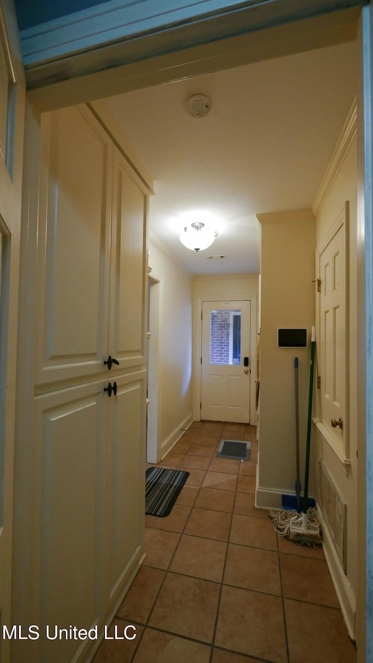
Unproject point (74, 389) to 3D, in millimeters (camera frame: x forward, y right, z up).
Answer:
(1046, -413, -214)

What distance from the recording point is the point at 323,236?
2.03m

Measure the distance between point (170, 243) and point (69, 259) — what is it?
2.18m

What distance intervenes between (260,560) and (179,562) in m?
0.50

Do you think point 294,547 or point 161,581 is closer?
point 161,581

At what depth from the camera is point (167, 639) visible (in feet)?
4.21

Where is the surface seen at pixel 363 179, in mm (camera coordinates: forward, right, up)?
(472, 294, 253)

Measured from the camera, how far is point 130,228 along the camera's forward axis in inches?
60.2

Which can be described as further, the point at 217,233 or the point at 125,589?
the point at 217,233

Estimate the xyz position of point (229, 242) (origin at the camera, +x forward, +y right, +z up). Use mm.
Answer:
(3037, 458, 957)

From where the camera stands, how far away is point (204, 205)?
7.35ft

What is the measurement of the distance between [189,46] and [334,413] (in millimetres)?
1769

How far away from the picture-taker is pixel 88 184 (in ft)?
3.75

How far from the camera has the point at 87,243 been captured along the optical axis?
1.14m

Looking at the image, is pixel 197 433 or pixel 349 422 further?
pixel 197 433

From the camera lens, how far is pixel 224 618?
4.56ft

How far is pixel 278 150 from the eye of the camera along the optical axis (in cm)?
158

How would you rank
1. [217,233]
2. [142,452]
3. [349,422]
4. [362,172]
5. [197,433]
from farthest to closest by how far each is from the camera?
[197,433], [217,233], [142,452], [349,422], [362,172]

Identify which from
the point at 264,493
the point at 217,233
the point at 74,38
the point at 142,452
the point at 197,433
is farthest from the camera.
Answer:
the point at 197,433

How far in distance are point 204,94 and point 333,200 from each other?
103 cm

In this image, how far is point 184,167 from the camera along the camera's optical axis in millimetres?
1758

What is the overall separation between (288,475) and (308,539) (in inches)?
17.7

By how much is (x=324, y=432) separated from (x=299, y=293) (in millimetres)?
1073
